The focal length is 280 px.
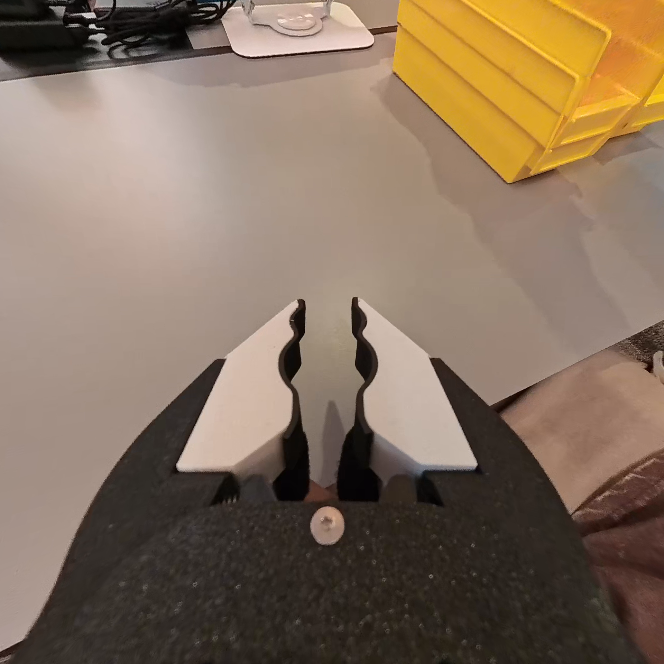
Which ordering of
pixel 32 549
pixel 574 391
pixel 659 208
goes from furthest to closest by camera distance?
pixel 659 208 → pixel 574 391 → pixel 32 549

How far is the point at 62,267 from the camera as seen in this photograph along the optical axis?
0.792 feet

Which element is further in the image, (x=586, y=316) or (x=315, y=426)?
(x=586, y=316)

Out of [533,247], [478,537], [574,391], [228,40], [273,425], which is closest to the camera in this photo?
[478,537]

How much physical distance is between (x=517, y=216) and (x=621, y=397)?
19.8cm

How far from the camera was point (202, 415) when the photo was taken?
75 millimetres

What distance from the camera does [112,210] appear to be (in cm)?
27.2

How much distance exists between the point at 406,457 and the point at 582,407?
26.4 cm

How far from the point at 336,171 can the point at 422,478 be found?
1.087 feet

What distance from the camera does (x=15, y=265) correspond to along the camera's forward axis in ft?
0.79

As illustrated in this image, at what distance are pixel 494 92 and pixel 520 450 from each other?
374 mm

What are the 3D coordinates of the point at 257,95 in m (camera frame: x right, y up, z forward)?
(-0.098, 0.314, 0.369)

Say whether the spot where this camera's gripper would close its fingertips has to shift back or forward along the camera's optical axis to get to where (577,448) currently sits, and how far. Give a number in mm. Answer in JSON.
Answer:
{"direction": "forward", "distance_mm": 75}

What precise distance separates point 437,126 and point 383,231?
20.4 centimetres

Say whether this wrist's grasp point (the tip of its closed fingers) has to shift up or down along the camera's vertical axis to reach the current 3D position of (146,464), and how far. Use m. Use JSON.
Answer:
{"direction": "down", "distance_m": 0.044}

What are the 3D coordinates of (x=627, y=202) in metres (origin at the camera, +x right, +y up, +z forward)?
(0.337, 0.148, 0.318)

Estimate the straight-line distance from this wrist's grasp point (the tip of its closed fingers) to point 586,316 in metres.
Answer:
0.25

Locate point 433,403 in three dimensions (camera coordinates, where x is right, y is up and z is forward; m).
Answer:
(0.029, -0.020, 0.079)

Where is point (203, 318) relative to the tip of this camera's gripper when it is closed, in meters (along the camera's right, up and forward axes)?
(-0.105, -0.003, 0.076)

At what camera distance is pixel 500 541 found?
0.158 ft

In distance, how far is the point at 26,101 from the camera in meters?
0.34

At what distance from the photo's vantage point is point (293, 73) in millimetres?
398

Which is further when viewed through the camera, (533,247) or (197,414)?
(533,247)

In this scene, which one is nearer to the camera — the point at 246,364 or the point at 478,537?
the point at 478,537

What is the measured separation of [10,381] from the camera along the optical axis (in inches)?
7.85

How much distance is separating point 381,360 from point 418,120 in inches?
15.98

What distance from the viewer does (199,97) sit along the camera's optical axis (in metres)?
0.36
